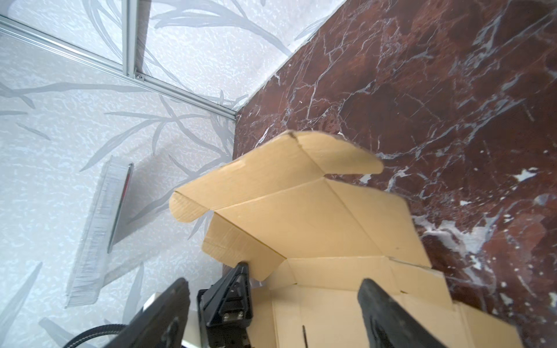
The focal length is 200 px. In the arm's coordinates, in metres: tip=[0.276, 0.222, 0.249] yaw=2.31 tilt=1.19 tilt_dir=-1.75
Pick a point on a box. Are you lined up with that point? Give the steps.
Box: at (320, 233)
Going straight down, the gripper lands at: (428, 269)
Error right in the image ~ -0.064 m
Error up in the image ~ 0.034 m
Image right, in the arm's axes = (cos(yaw), sin(yaw)) = (cos(2.31), sin(2.31)) = (-0.674, 0.739)
Image up, in the arm's axes = (-sin(yaw), cos(yaw)) = (-0.739, -0.674)
Move = error right * image right + error up * image up = -0.064 * (-0.674, 0.739) + 0.034 * (-0.739, -0.674) = (0.018, -0.070) m
Target = tip + move = (0.276, 0.222) + (0.018, -0.070) = (0.294, 0.152) m
Distance to move = sqrt(0.018**2 + (-0.070)**2) = 0.072 m
Lined up (within 0.02 m)? 0.072 >= 0.02, so no
